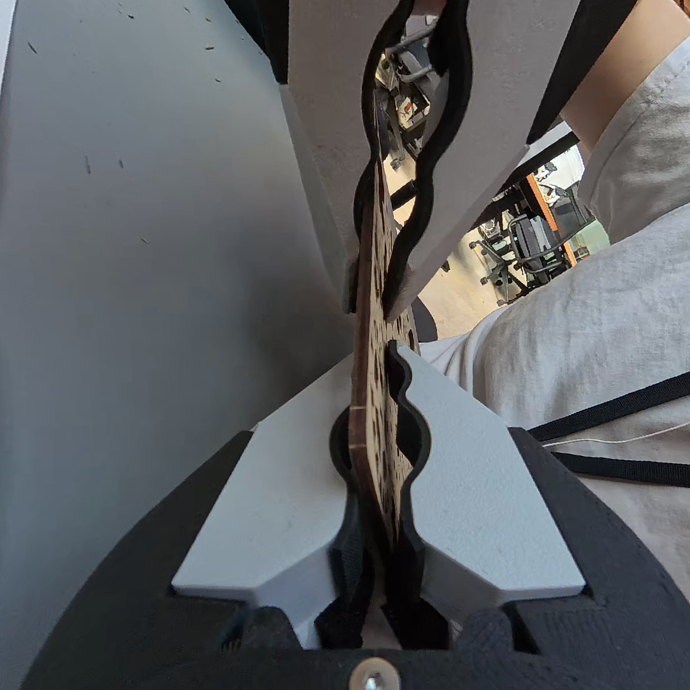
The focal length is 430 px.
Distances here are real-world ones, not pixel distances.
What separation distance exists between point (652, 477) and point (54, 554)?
309 millimetres

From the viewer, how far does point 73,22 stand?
177 millimetres

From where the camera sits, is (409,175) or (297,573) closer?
(297,573)

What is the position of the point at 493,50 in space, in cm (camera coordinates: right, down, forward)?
(3.5, -6.7, 10.3)

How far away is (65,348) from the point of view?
4.86 inches

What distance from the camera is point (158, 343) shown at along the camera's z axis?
146mm

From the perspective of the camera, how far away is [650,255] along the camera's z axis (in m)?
0.31

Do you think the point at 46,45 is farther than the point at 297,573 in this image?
Yes

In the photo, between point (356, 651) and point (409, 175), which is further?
point (409, 175)

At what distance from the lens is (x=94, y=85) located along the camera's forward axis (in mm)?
172

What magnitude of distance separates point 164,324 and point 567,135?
938mm

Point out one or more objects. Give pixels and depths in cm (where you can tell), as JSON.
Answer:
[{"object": "sheet", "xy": [377, 389]}, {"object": "grey table", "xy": [125, 262], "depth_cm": 15.0}]

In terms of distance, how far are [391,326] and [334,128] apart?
0.202ft

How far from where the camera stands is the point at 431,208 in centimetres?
11.9

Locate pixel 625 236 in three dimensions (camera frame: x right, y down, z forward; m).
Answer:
(0.247, -0.093, 0.363)

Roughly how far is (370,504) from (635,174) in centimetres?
37.8

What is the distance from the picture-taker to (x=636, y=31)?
315 millimetres

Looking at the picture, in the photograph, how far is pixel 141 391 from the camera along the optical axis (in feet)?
0.44
